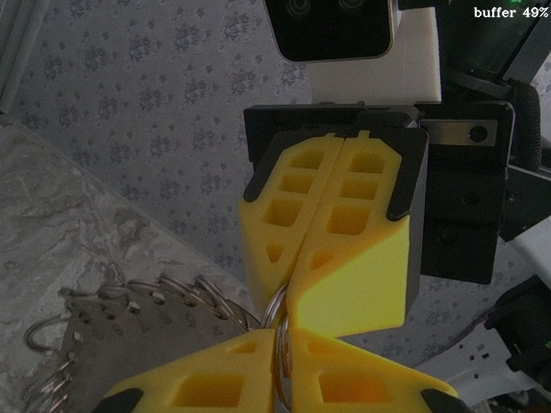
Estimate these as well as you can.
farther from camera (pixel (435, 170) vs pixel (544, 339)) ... Pixel (544, 339).
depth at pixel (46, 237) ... 0.57 m.
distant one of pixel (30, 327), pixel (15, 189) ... Pixel (15, 189).
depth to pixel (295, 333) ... 0.09 m.
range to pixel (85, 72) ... 0.70 m.
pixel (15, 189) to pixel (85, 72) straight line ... 0.25 m.
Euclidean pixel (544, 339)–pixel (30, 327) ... 0.55 m.
